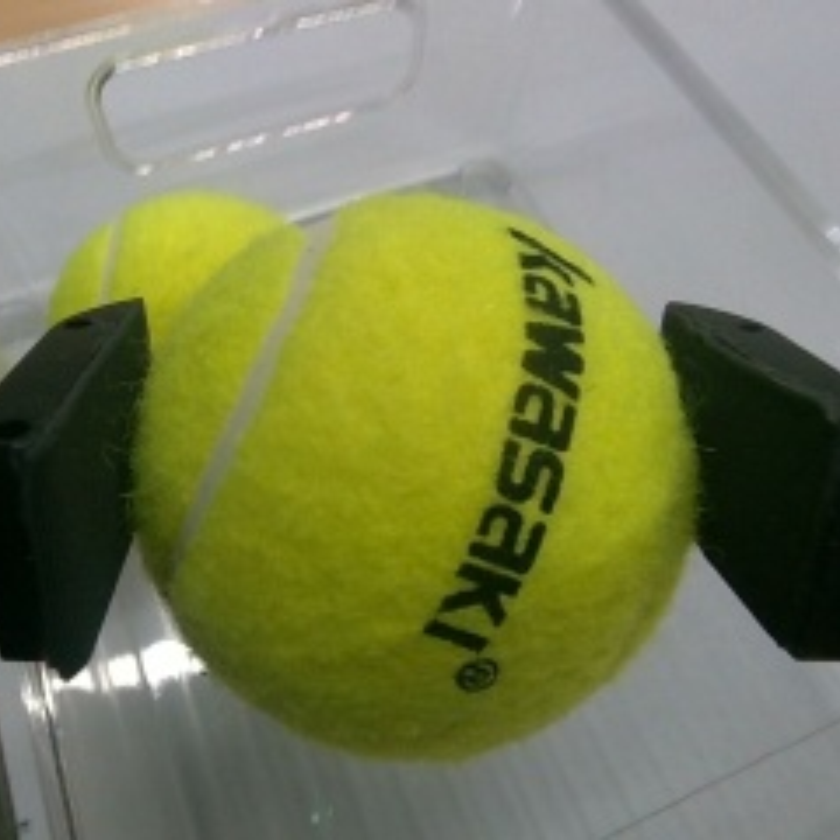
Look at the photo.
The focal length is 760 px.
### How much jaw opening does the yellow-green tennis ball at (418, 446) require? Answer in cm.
6.6 centimeters.

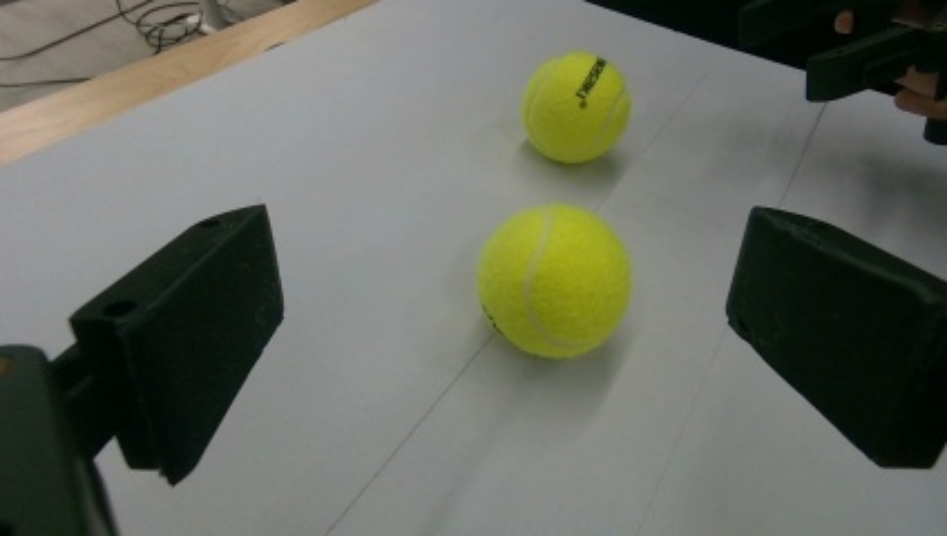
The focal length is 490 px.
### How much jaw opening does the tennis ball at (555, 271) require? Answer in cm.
6.2 centimeters.

